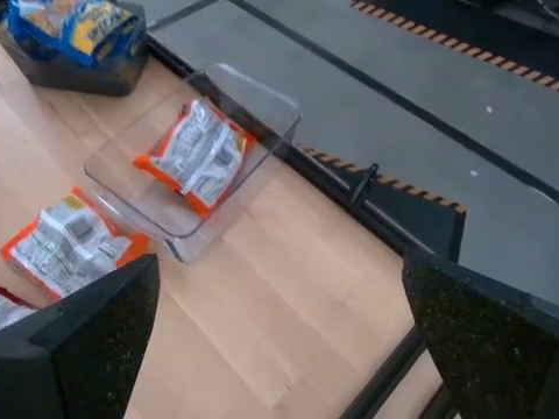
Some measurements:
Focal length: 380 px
From the lens, the mid-table orange packet at (65, 247) is about 1.4 feet away.
The direct distance between the mid-table orange packet at (65, 247) and the back bin at (223, 139) works out to 0.8 feet.
The depth at the back bin at (223, 139) is 1.6 feet.
Point (530, 248) and point (443, 80) sit about 3.2 feet from each other.
Out of point (441, 253) and point (443, 80), closest to the camera is point (441, 253).
The distance from point (267, 75) to point (430, 175) is 3.1 feet.
From the lens, point (438, 55) is about 7.0 feet away.
The straight-line distance between point (438, 55) and point (280, 312) is 7.0 feet.
